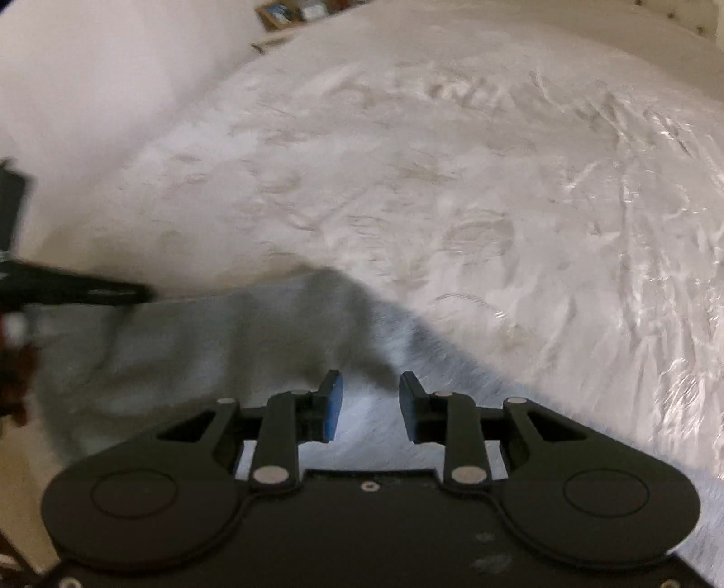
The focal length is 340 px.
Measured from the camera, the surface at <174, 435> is 0.07 metres away.
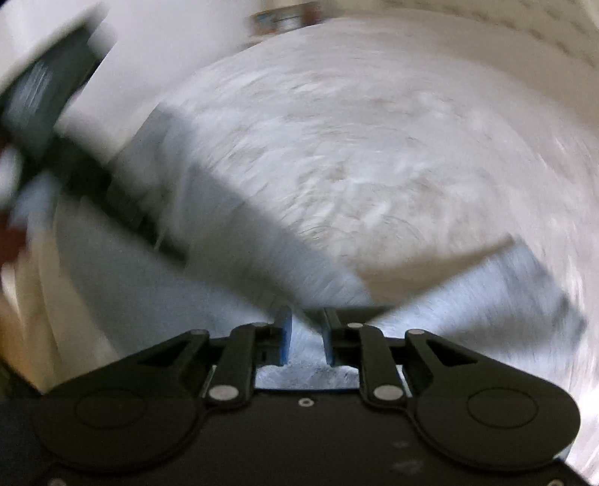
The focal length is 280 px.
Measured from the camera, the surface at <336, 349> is 0.09 metres away.
